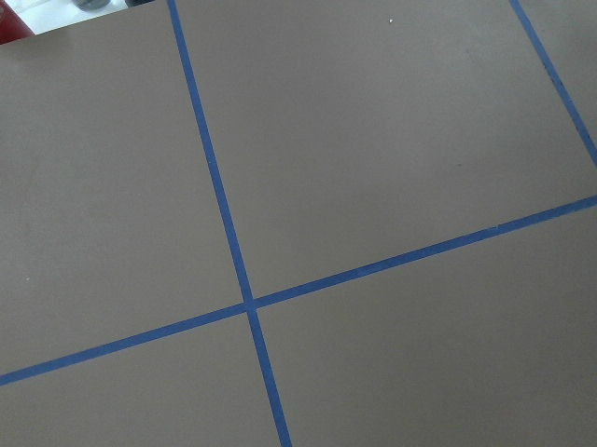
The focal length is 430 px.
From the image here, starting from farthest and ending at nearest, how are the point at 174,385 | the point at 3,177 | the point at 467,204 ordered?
1. the point at 3,177
2. the point at 467,204
3. the point at 174,385

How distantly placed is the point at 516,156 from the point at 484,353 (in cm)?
21.4

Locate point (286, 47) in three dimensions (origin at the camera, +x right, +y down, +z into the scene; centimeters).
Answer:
(-1.5, -21.4, 52.1)

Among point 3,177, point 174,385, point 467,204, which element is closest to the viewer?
point 174,385

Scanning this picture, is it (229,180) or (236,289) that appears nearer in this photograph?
(236,289)

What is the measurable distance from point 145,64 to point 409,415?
0.49m

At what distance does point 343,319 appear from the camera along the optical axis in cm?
43.6

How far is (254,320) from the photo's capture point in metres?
0.44

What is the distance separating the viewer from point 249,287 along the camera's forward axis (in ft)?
1.47

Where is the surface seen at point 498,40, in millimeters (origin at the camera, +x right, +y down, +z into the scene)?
(236, -220, 511)

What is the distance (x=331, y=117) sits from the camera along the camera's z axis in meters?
0.49

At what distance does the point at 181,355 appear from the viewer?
0.43 metres

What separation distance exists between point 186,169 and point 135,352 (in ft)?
0.66

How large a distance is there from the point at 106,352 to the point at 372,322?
0.883 feet

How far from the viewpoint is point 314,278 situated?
1.470 ft

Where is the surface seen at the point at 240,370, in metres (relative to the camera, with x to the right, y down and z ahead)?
(-0.058, 0.142, 0.428)

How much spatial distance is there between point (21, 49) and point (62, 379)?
0.40 metres

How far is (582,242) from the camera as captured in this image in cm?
44.5

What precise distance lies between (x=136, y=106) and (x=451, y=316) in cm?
41.9

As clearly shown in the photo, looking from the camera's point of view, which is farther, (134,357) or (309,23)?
(309,23)

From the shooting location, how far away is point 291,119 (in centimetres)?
49.6

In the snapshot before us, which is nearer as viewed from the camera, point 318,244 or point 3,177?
point 318,244

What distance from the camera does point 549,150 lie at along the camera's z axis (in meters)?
0.47
